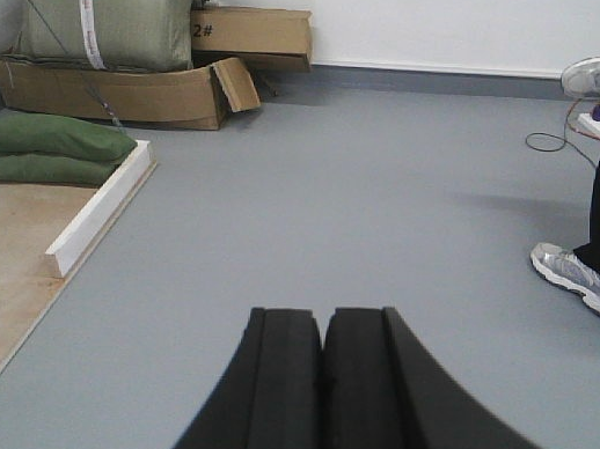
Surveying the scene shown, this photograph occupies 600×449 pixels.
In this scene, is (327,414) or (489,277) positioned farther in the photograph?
(489,277)

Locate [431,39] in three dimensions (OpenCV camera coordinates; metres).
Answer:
(0.594, -0.836, 2.550)

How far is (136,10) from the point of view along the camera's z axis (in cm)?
211.0

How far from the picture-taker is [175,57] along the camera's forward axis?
7.106ft

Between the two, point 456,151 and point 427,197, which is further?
point 456,151

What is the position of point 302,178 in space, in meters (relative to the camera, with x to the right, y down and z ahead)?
(0.010, -0.161, 2.017)

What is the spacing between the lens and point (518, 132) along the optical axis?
2337mm

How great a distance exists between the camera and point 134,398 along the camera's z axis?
1245 mm

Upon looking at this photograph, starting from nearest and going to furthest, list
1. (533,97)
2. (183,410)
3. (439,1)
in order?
1. (183,410)
2. (439,1)
3. (533,97)

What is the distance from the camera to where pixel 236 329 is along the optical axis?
4.601 feet

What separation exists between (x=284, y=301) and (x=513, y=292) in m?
0.607

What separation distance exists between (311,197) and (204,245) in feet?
1.364

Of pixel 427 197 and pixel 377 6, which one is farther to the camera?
pixel 377 6

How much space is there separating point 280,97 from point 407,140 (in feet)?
2.257

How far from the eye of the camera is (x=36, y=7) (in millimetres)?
2130

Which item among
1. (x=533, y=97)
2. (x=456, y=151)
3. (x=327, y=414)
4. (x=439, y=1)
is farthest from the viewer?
(x=533, y=97)

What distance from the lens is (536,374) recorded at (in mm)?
1291

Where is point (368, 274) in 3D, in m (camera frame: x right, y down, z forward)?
(0.189, 0.139, 1.579)

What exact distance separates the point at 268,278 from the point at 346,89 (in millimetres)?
1441

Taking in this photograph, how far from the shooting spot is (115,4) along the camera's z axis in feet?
6.913

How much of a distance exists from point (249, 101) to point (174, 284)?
1.081 metres

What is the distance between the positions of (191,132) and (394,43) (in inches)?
40.03

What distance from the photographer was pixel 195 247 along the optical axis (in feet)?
5.523
